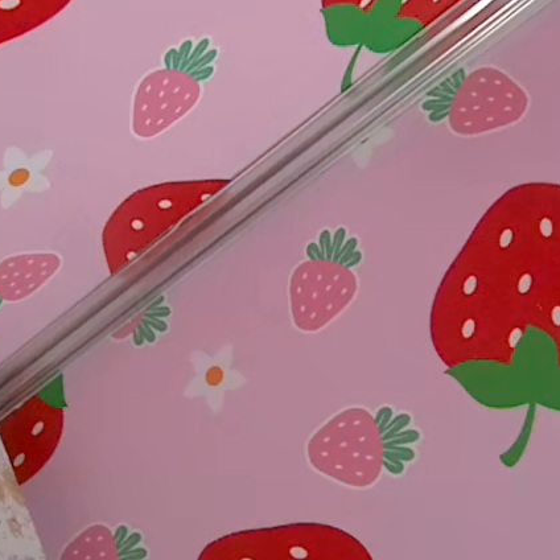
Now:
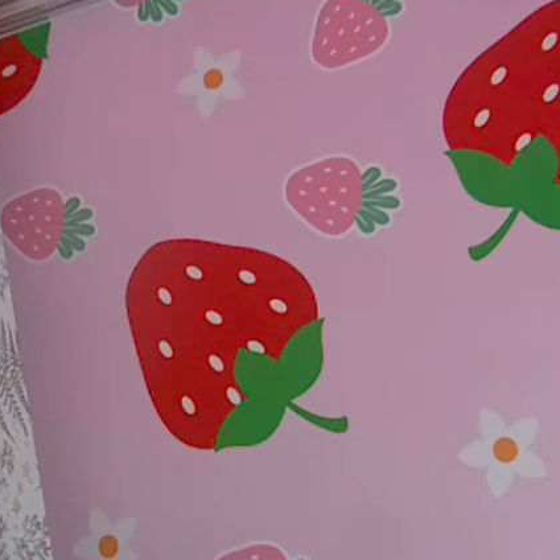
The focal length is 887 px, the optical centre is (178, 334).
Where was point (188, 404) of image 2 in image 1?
out of view
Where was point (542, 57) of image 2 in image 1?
[504, 254]
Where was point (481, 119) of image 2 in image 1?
[468, 329]
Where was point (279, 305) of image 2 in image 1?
out of view
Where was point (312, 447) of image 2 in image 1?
out of view
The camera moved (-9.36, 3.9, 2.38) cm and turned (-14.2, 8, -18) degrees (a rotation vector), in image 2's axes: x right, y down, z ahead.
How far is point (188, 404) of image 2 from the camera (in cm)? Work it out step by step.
Same point in image 1: out of view, so can't triangulate
Depth by eye ≈ 76.7 cm
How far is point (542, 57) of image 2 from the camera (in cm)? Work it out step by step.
Same point in image 1: (504, 254)
Lens distortion: small, but non-square pixels can throw off triangulation
Depth by eye ≈ 73.7 cm
